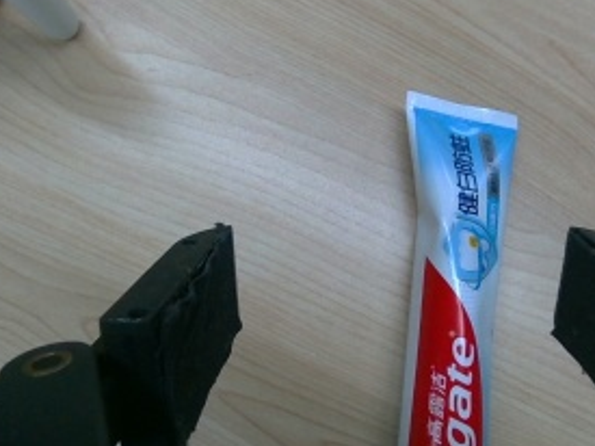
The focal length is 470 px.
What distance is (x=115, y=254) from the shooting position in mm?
221

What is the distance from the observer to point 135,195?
225 mm

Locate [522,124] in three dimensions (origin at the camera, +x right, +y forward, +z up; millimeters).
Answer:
(113, 225, 50)

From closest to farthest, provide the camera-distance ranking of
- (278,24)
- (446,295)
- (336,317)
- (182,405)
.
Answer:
(182,405) → (446,295) → (336,317) → (278,24)

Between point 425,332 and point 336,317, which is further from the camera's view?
point 336,317

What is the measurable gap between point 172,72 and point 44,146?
0.067 m

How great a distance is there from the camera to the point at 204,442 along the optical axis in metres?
0.207

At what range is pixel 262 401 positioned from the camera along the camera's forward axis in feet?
0.684

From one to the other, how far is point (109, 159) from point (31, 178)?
0.035 meters

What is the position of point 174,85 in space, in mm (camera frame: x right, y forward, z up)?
(-58, 233, 65)

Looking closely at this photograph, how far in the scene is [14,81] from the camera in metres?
0.236

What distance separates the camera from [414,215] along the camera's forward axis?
8.62 inches

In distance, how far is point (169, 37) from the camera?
9.32 inches

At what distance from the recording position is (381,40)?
23.3 cm

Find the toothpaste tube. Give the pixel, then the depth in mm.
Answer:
(451, 323), 187 mm

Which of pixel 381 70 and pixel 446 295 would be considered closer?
pixel 446 295

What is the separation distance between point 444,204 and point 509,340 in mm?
73

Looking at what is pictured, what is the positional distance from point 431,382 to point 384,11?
0.180m
